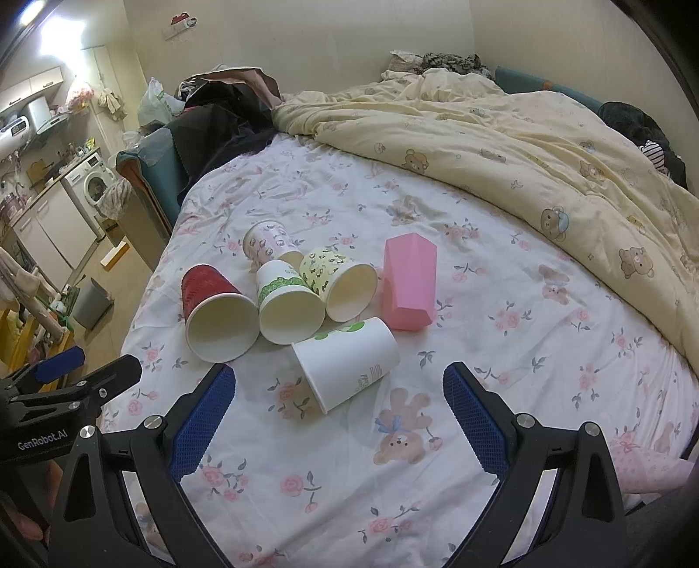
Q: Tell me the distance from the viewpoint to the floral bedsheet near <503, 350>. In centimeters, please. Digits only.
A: 24.2
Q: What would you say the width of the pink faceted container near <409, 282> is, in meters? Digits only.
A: 0.056
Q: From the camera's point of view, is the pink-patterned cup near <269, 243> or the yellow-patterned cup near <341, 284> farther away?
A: pink-patterned cup
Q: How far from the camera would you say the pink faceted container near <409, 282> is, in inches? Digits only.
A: 10.6
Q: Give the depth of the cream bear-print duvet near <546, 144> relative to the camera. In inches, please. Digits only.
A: 15.8
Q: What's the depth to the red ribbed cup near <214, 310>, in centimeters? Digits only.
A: 25.7
